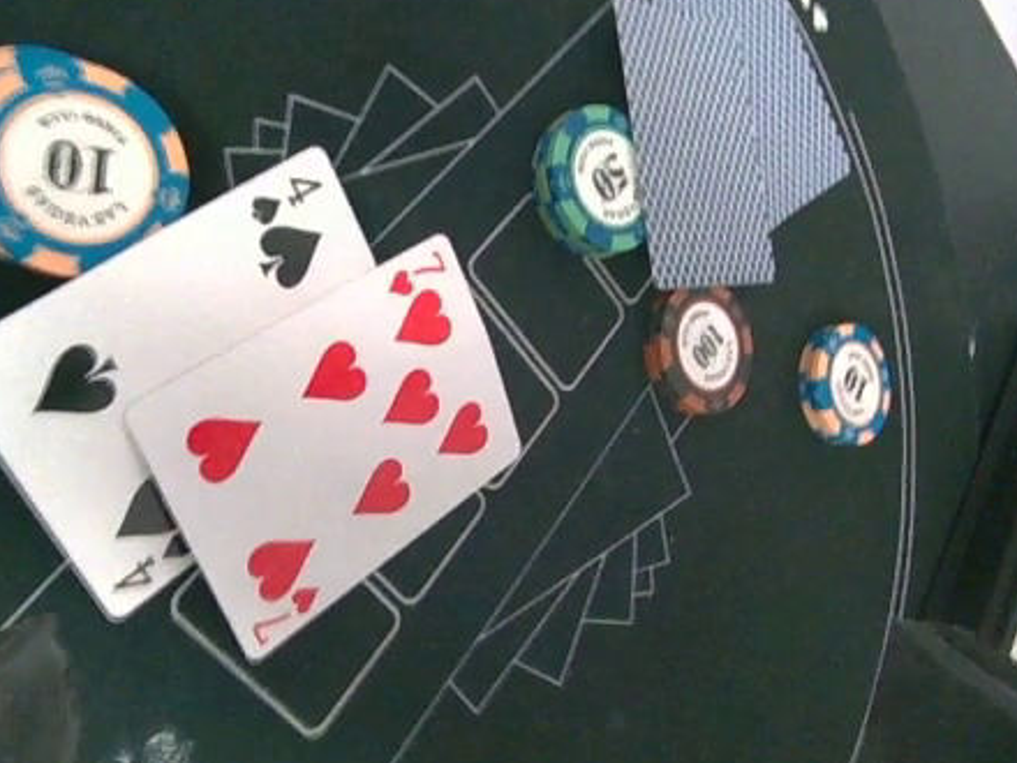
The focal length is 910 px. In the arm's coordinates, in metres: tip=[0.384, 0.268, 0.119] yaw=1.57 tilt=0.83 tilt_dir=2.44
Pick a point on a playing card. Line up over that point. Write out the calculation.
Playing card: at (306, 452)
Where the gripper would land: (176, 587)
Gap right in the picture ≈ 0.024 m
Gap up in the picture ≈ 0.027 m
Picture right, in the arm's axes = (cos(yaw), sin(yaw)) = (cos(1.57), sin(1.57)) = (0.001, 1.000)
Picture up, in the arm's axes = (-sin(yaw), cos(yaw)) = (-1.000, 0.001)
Move = gap right × picture right + gap up × picture up = 0.024 × (0.001, 1.000) + 0.027 × (-1.000, 0.001) = (-0.027, 0.024) m
New position = tip + move = (0.384, 0.268) + (-0.027, 0.024) = (0.357, 0.292) m
Distance to move = √((-0.027)² + 0.024²) = 0.036 m
Already lined up (within 0.02 m)? 0.036 ≥ 0.02, so no
